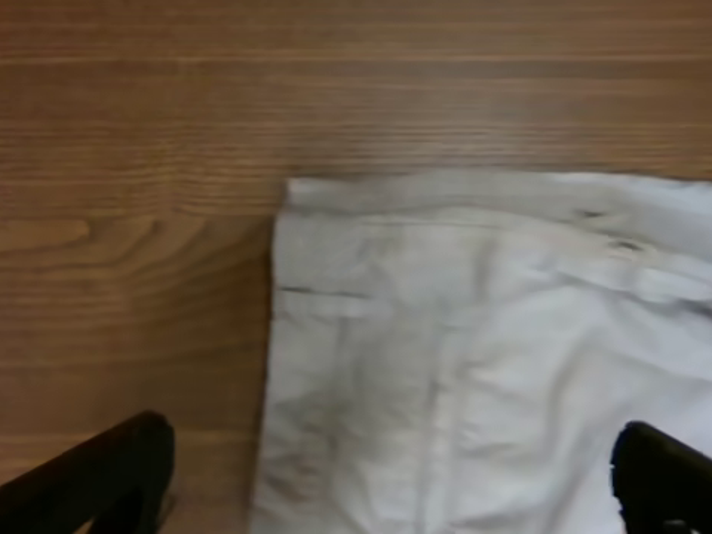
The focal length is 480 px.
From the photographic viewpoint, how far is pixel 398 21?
0.929 feet

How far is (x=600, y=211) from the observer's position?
11.05 inches

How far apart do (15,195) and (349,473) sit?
9.79 inches

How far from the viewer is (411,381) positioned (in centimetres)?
28.7

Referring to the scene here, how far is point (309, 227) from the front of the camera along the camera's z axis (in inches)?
11.16

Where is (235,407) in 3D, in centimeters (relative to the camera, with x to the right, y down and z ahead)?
(-7.1, 8.3, 29.1)

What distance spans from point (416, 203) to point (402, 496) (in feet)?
0.568

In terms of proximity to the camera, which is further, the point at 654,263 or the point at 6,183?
the point at 6,183

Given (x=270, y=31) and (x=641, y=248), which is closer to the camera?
(x=641, y=248)

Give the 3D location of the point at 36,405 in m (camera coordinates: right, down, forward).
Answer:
(-0.183, 0.080, 0.291)

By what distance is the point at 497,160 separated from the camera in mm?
286

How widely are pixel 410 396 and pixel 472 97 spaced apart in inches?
7.24

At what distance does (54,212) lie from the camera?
11.30 inches

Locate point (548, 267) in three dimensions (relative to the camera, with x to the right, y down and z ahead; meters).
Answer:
(0.108, 0.000, 0.263)

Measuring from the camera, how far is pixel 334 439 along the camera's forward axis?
288mm

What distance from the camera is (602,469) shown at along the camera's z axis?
10.56 inches

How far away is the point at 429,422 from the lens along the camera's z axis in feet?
0.933

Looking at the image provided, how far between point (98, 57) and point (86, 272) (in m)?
0.122

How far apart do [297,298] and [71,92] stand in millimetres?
172

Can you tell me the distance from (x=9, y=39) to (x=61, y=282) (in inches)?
5.43
